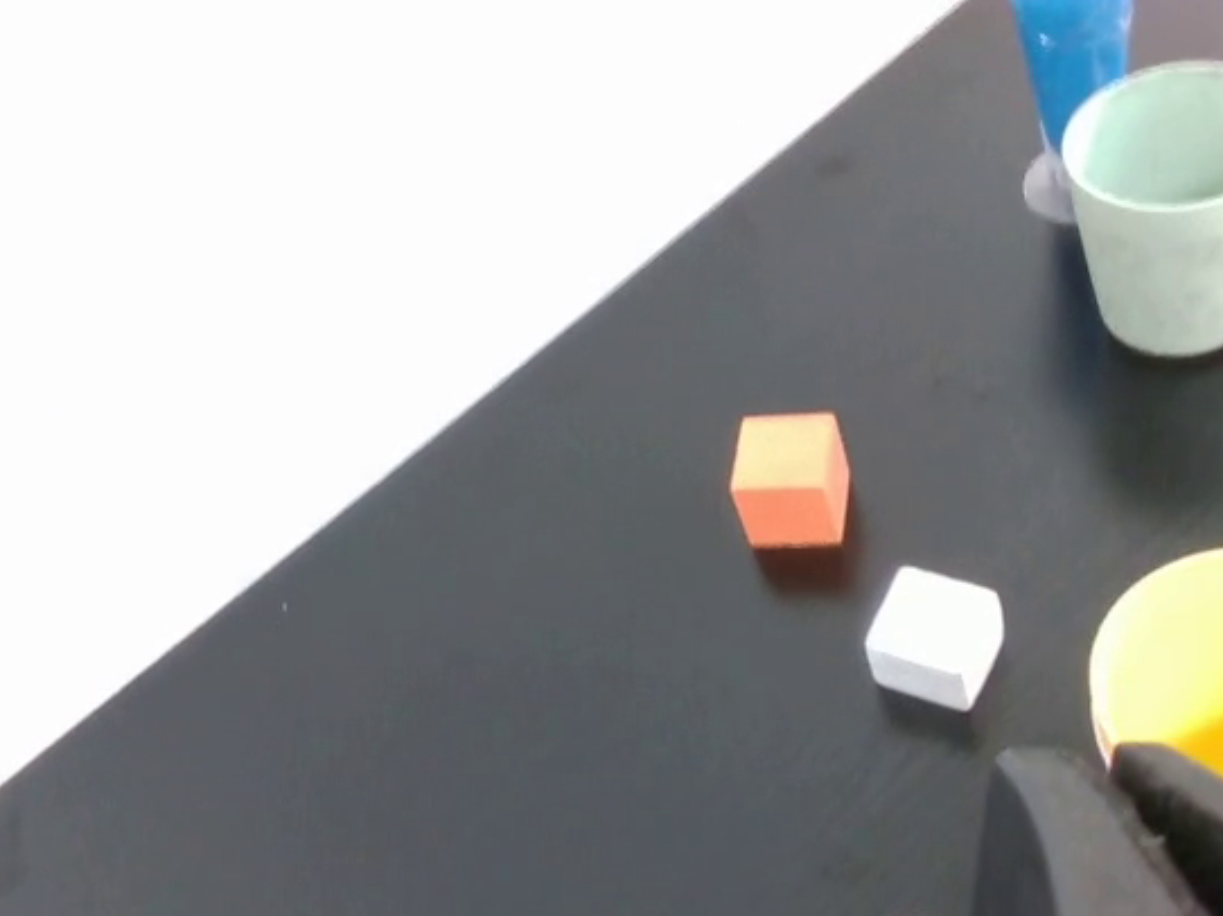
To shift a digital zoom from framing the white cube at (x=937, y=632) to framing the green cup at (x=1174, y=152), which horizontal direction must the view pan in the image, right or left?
right

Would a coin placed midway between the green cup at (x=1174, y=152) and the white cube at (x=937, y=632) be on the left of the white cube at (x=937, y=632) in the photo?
no

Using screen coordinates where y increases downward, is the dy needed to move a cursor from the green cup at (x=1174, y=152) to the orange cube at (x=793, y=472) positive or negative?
positive

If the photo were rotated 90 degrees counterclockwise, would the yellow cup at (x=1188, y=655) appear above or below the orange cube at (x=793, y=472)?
above

